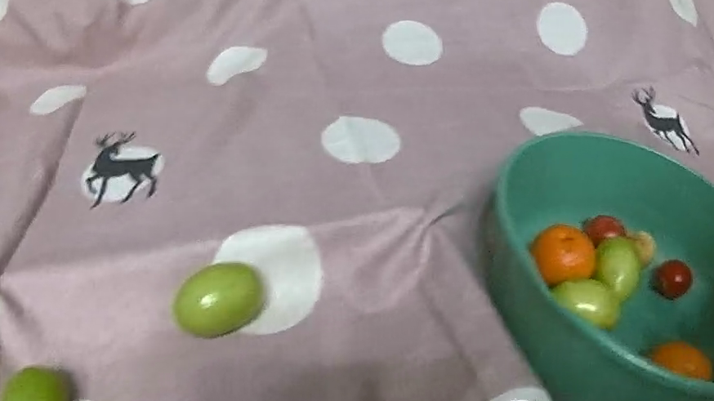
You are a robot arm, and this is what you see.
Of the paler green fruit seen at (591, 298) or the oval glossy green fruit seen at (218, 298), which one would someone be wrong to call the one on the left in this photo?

the paler green fruit

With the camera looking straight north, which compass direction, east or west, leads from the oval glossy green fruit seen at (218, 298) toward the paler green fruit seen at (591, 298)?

east

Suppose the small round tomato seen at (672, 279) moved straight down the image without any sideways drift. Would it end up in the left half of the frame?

no

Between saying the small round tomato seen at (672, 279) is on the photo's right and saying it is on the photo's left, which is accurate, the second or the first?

the first

